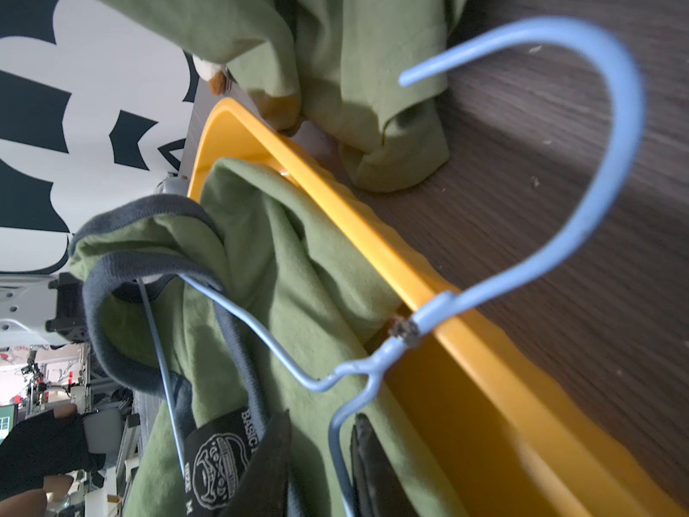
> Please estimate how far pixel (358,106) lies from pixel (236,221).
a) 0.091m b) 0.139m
a
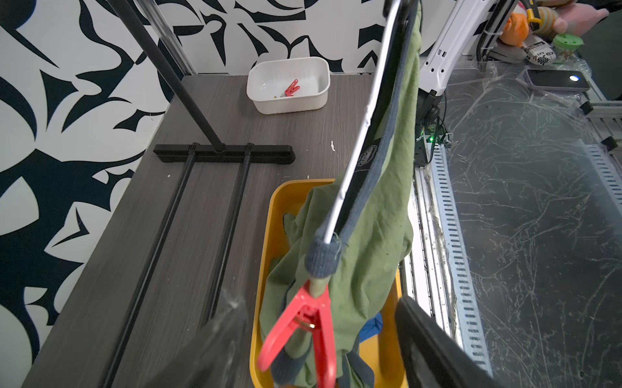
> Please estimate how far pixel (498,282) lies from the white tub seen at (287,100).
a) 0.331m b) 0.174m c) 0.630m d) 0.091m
c
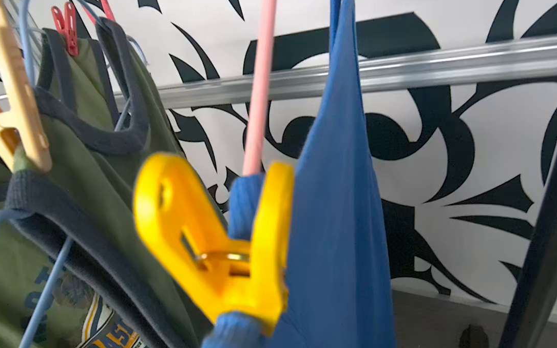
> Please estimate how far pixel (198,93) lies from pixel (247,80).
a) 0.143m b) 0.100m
b
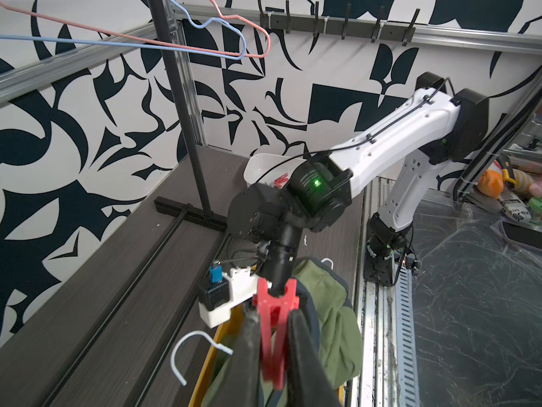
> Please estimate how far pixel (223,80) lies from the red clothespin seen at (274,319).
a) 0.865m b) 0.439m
a
